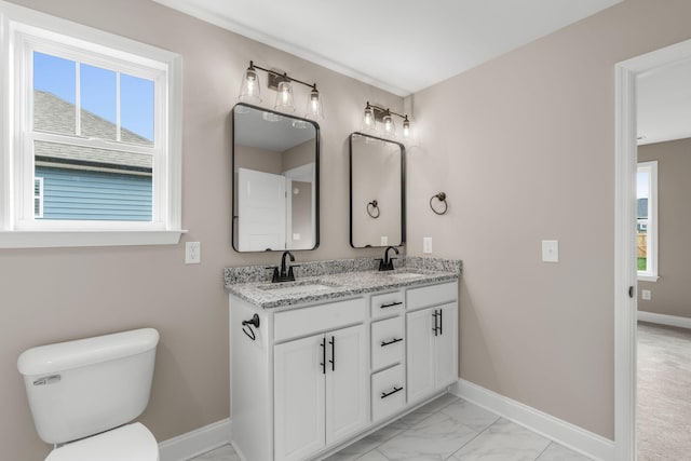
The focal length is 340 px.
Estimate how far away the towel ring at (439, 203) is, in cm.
269.6
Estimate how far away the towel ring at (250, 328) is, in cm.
173.8
